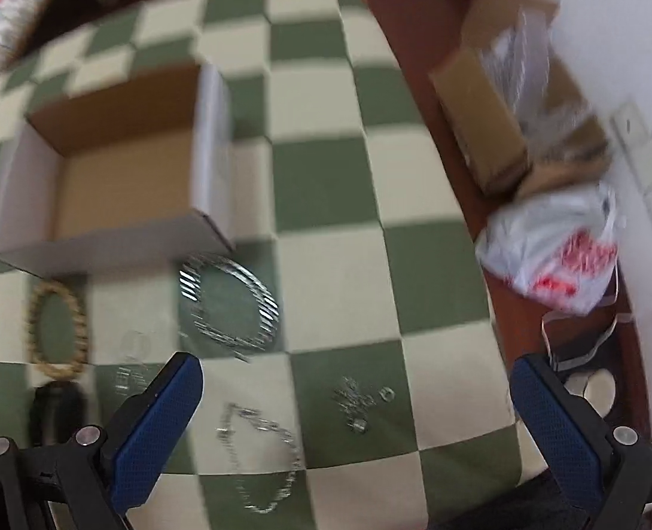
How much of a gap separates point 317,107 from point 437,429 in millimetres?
259

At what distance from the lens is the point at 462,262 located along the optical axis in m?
0.251

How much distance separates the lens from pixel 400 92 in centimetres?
28.9

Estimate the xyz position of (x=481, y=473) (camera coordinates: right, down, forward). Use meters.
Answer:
(0.105, 0.147, 0.212)

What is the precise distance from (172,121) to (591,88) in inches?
31.67

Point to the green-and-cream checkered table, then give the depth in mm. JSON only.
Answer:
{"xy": [334, 178], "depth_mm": 266}

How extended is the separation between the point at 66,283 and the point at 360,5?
0.386 metres

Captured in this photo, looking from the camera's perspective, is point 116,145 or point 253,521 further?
point 116,145

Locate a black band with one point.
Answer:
(54, 410)

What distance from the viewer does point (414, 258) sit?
0.824 feet

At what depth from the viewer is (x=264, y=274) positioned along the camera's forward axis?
246 mm

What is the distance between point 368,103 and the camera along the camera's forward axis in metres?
0.285

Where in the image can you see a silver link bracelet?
(230, 304)

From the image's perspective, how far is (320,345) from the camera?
0.235 meters

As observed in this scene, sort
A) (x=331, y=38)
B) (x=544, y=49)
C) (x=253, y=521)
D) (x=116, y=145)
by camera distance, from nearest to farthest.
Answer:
(x=253, y=521), (x=116, y=145), (x=331, y=38), (x=544, y=49)

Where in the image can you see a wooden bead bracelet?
(58, 329)

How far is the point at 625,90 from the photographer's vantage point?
1.589 feet

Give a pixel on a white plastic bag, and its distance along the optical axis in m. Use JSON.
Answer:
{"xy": [555, 251], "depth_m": 0.556}

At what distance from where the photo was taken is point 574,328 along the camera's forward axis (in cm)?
66.4

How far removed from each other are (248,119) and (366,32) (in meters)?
0.153

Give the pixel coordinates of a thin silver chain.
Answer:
(262, 460)

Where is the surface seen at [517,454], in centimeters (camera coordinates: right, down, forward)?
(13.4, 13.9, 21.5)

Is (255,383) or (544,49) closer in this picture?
(255,383)
